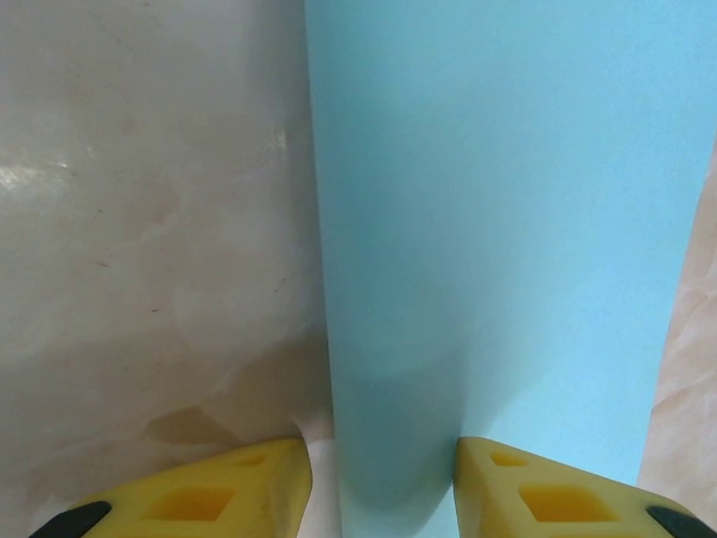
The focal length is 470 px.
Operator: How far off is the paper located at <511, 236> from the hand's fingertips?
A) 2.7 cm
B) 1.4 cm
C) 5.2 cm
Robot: C
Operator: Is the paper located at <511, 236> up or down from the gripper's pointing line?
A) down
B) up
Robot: B
